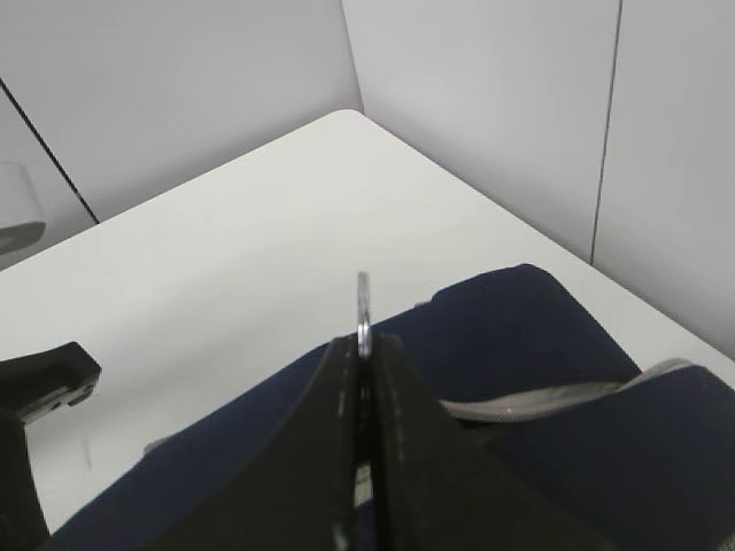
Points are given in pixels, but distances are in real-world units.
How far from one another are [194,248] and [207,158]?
0.176m

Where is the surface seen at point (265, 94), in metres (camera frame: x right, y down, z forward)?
(-0.138, -0.212, 0.750)

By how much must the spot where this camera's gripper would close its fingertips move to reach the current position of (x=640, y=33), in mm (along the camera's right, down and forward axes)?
(183, -174, 262)

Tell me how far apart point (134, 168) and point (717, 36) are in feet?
2.073

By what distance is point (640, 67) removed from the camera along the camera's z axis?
39.5cm

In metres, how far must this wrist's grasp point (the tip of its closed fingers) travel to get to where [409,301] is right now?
0.389

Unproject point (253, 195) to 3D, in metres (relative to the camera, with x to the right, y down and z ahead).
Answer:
(-0.144, -0.073, 0.693)

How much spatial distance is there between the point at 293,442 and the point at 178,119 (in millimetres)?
700

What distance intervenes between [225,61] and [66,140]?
20.8 cm

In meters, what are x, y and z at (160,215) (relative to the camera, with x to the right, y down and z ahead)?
(-0.261, -0.049, 0.704)

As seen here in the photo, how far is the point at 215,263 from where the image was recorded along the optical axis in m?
0.608

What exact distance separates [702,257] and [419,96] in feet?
1.177

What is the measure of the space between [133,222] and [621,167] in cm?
55.5

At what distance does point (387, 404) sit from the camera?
0.290 feet

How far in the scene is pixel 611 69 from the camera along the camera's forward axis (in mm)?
417

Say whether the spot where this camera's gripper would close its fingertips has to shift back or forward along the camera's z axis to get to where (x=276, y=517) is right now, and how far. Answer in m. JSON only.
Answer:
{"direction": "back", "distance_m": 0.060}

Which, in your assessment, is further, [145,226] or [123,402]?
[145,226]

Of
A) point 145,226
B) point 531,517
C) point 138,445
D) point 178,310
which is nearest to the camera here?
point 531,517

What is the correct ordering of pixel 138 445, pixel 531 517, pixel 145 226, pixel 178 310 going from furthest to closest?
pixel 145 226 → pixel 178 310 → pixel 138 445 → pixel 531 517

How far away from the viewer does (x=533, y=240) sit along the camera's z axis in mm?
533

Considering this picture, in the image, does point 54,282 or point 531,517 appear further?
point 54,282

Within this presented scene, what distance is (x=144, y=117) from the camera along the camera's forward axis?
687 mm

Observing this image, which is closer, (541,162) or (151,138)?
(541,162)

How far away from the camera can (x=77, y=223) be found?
0.719m

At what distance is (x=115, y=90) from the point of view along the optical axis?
0.653 meters

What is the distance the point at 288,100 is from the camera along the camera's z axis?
771mm

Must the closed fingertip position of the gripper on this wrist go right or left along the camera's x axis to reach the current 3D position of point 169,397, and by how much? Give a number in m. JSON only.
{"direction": "left", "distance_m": 0.170}
